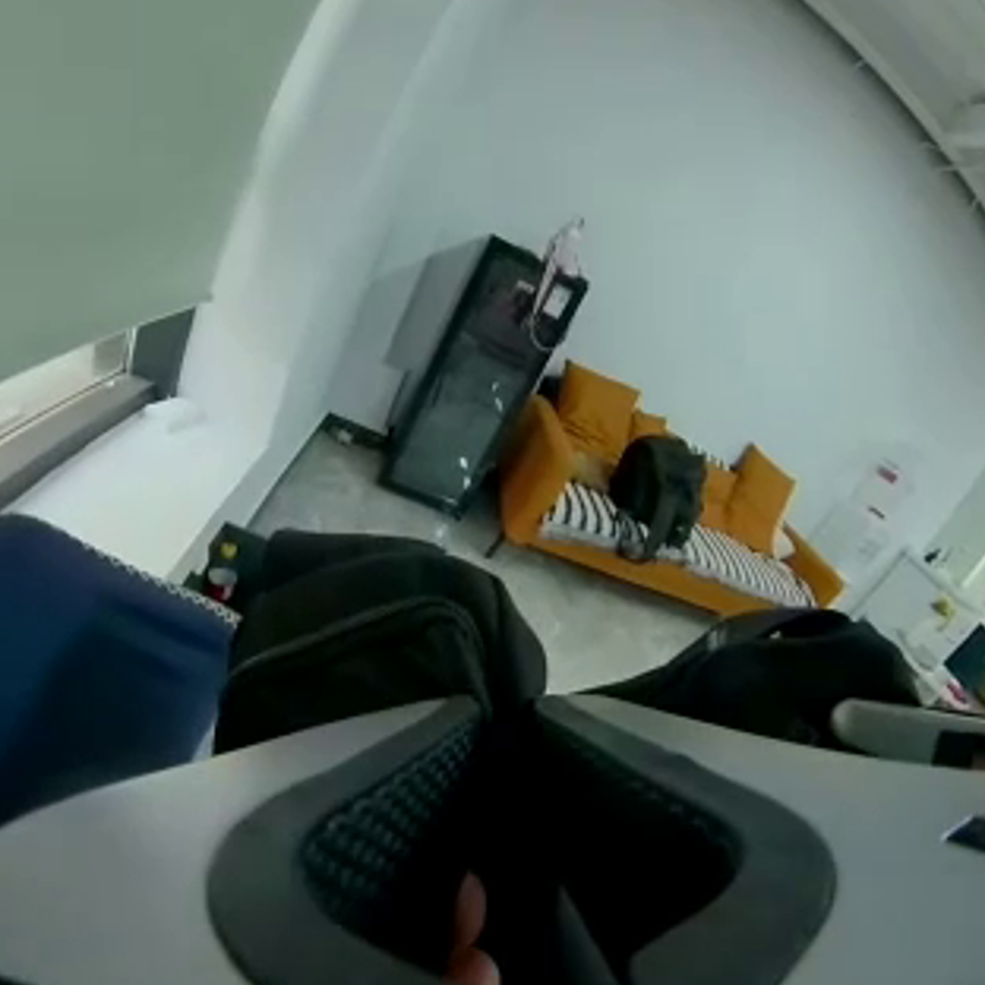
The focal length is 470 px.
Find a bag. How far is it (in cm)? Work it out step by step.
Location: (658, 478)
Opposite edges: (658, 437), (658, 550)
Size in the image = 550 - 437 = 113 px
Real size ~ 40.3 cm
Distance = focal length * real size / size in the image = 470 * 40.3 / 113 = 167.6 cm
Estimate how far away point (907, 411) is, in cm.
220.2
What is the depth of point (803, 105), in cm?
150.3
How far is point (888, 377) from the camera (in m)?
2.097
